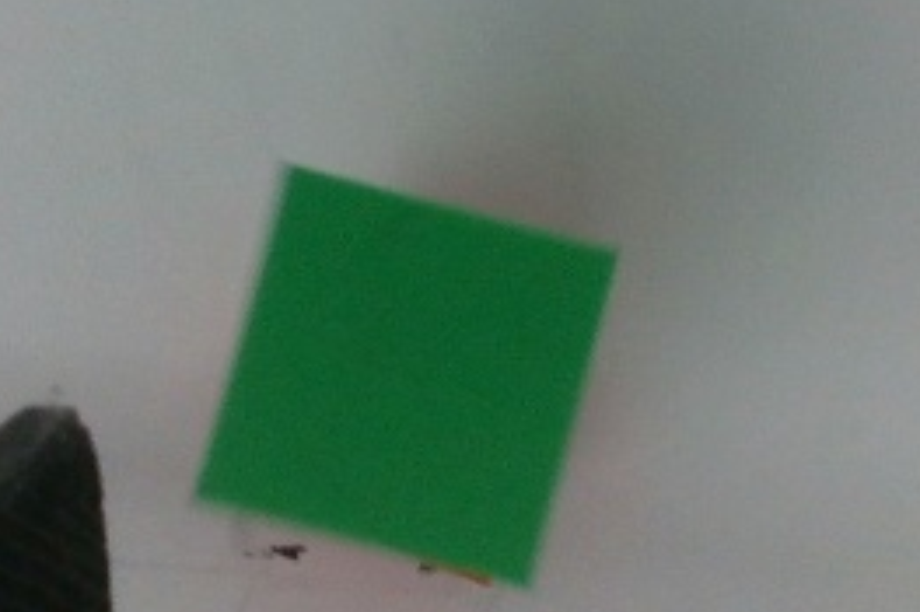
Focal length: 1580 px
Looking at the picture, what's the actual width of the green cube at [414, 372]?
Approx. 44 millimetres.
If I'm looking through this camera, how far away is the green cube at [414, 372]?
Approx. 201 millimetres.
